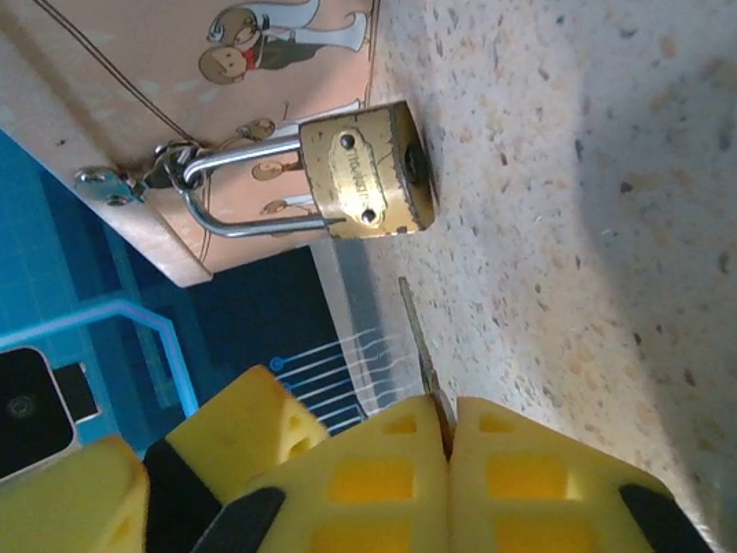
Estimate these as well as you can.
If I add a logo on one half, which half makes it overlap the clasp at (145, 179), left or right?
left

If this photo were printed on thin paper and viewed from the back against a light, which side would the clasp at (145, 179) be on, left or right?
right

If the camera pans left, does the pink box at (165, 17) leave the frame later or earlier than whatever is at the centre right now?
later

